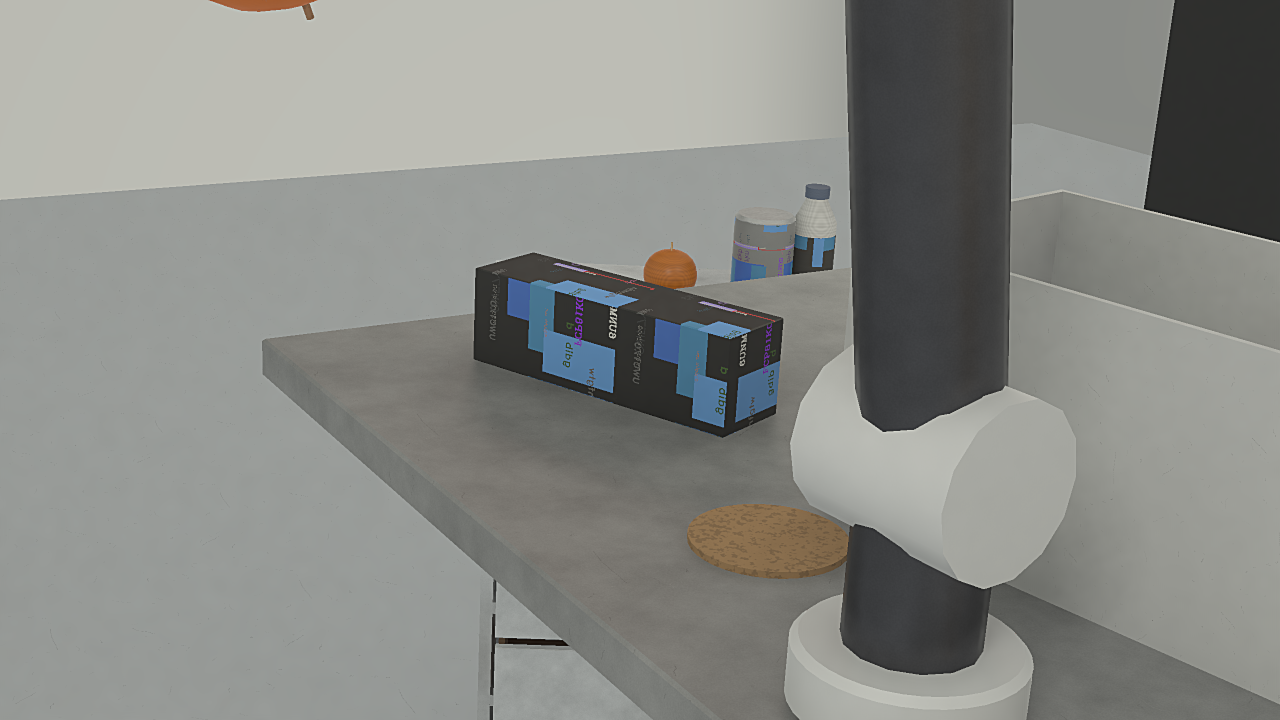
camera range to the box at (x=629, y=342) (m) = 1.17
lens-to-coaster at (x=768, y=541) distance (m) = 0.99
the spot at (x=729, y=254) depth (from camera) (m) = 4.97
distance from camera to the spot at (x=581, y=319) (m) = 1.20
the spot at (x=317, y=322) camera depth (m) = 4.18
